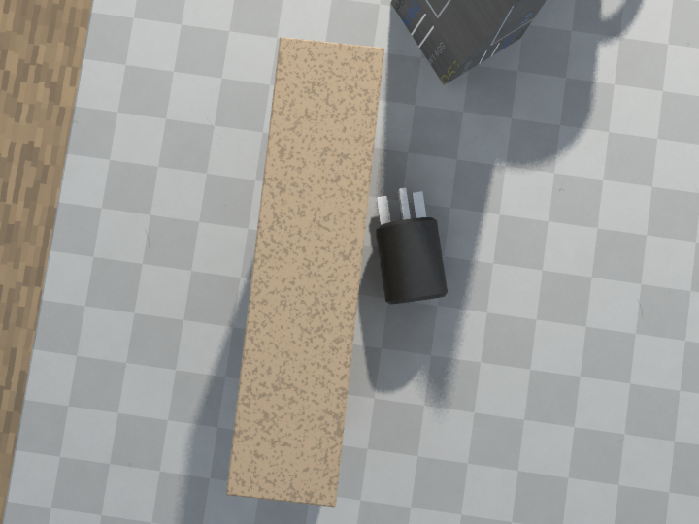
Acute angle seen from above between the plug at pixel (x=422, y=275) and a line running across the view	82°
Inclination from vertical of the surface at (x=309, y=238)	90°
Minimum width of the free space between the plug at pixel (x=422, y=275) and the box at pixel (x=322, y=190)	0.3 inches
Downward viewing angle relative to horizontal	87°
